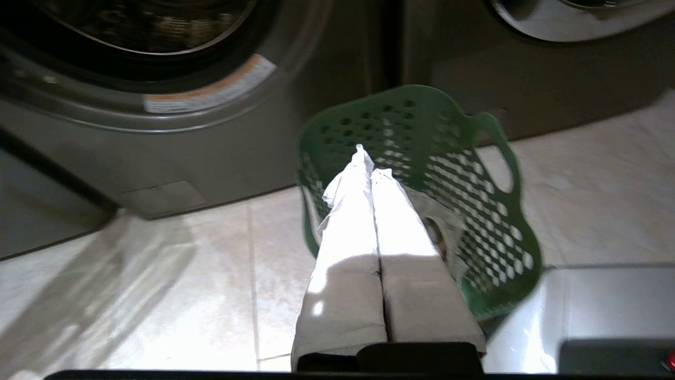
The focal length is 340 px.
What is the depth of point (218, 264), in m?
0.814
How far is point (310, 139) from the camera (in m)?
0.595
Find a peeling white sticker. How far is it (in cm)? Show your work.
Pixel: (217, 94)
Edges: (148, 112), (275, 65)
Size in the image = sqrt((275 - 148)^2 + (112 - 65)^2) = 135 px
Physical size: about 24.7 cm
Depth = focal length * physical size / size in the image = 340 * 24.7 / 135 = 62.2 cm
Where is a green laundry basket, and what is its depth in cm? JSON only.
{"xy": [415, 132], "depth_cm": 68.3}
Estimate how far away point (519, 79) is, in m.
0.677
